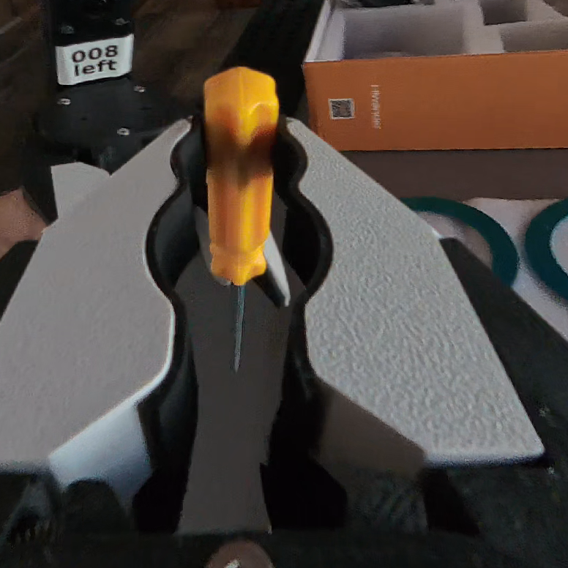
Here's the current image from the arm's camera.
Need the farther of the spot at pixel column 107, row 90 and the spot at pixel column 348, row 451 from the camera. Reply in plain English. Measured from the camera, the farther of the spot at pixel column 107, row 90 and the spot at pixel column 348, row 451 is the spot at pixel column 107, row 90.
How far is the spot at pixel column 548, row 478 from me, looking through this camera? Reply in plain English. The spot at pixel column 548, row 478 lies at roughly 0.069 metres from the camera.
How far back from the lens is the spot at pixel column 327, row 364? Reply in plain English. The camera is separated from the spot at pixel column 327, row 364 by 0.078 metres.
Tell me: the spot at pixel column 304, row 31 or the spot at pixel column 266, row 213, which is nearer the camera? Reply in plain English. Weighing the spot at pixel column 304, row 31 against the spot at pixel column 266, row 213 for camera distance, the nearer is the spot at pixel column 266, row 213.
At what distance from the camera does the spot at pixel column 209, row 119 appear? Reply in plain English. The spot at pixel column 209, row 119 has a depth from the camera of 0.126 metres.
